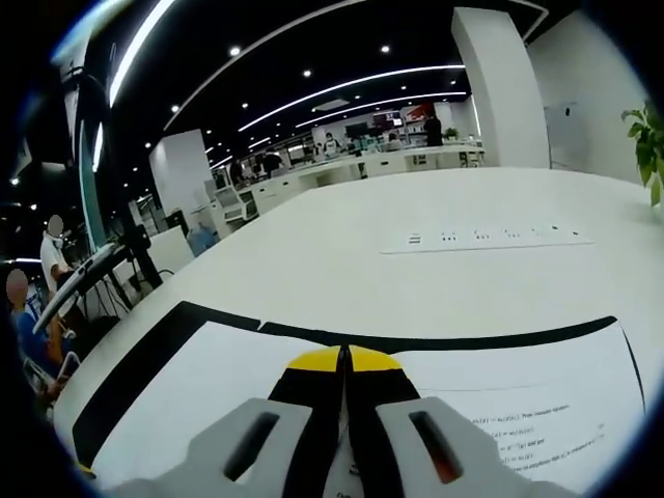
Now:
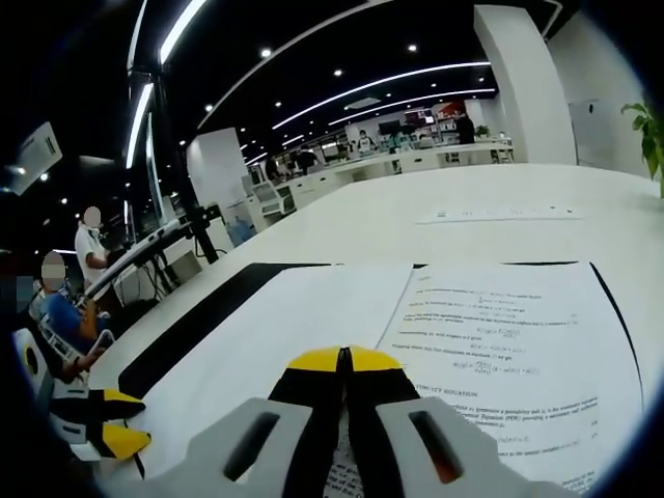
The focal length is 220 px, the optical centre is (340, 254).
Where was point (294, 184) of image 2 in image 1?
[256, 188]
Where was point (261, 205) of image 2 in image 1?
[224, 211]
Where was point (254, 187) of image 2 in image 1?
[217, 191]
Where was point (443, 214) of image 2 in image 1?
[417, 239]
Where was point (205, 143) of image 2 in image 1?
[170, 146]
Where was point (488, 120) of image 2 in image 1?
[457, 123]
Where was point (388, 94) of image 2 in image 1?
[357, 96]
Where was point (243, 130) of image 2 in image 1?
[209, 132]
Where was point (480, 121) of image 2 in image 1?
[449, 124]
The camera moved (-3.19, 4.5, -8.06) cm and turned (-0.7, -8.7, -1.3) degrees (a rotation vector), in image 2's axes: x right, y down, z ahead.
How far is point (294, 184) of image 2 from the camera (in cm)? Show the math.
In image 1: (256, 188)
Lens distortion: too large to triangulate
Estimated depth: about 272.3 cm
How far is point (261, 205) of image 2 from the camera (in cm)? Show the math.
In image 1: (224, 211)
Lens distortion: too large to triangulate
Estimated depth: about 315.6 cm
